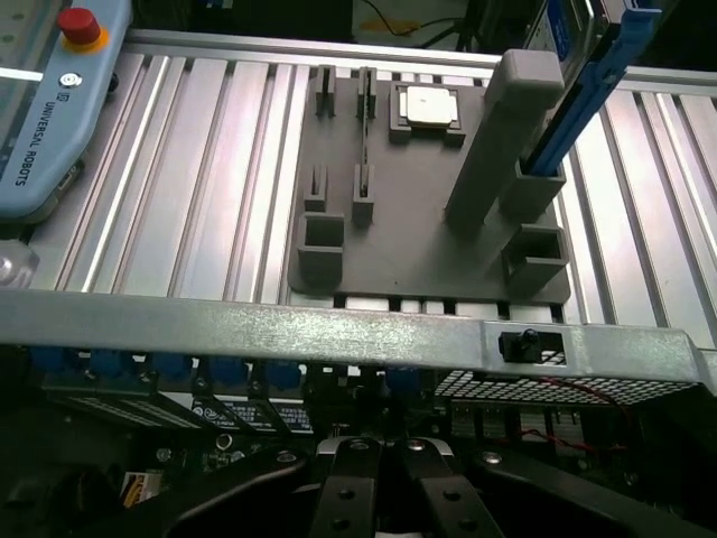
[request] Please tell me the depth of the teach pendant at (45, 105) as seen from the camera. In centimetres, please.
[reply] About 36.2 cm from the camera.
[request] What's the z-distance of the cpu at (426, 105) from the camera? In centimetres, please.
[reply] Roughly 38.7 cm.
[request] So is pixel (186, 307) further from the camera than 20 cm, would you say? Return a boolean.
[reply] false
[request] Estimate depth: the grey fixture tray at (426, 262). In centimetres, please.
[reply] Looks like 33.6 cm.
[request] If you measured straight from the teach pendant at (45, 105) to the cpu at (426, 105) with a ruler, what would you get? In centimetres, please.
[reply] Approximately 32.1 cm.
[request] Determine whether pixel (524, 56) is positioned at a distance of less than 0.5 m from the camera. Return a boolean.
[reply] true
